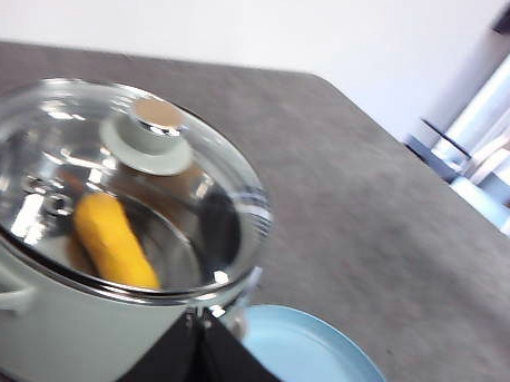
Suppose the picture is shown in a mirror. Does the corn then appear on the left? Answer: No.
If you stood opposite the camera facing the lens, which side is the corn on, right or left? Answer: Right.
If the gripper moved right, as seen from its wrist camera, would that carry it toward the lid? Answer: No.
